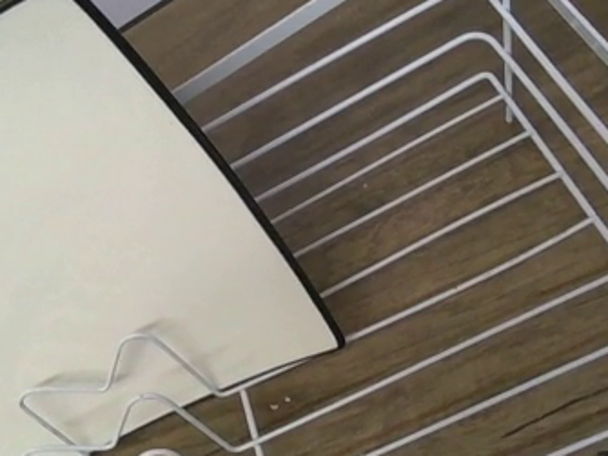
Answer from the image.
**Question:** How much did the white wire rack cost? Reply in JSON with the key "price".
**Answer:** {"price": "can't tell from the photo"}

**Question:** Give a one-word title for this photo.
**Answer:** Rack

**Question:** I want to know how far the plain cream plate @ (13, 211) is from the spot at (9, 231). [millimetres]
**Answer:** 10

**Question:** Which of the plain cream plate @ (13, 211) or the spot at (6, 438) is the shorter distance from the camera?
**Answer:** plain cream plate @ (13, 211)

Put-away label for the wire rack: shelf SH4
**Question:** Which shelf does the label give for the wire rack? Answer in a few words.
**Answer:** Shelf SH4

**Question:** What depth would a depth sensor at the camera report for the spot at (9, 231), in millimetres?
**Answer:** 290

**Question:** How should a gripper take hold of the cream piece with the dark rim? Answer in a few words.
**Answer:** Pinch it by its rim

